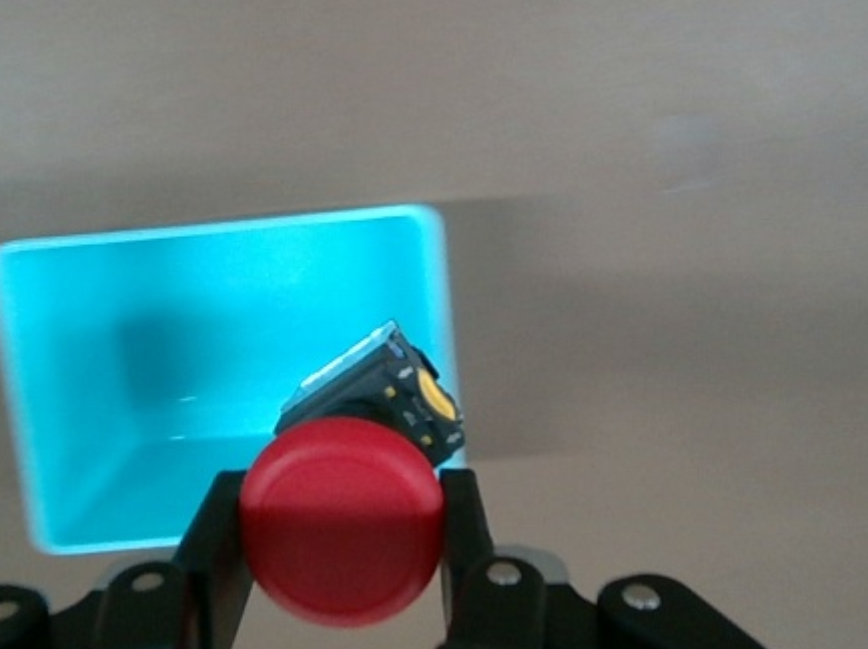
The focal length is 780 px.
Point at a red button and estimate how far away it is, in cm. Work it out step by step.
Location: (341, 501)
Endpoints: (340, 419), (340, 625)
Span in pixels = 625 - 419 = 206 px
Physical span ≈ 3.7 cm
Distance = focal length · physical span / span in pixels = 780 · 3.7 / 206 = 14.0 cm
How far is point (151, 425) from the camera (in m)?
0.327
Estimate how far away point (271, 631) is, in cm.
34.0
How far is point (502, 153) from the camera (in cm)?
31.2
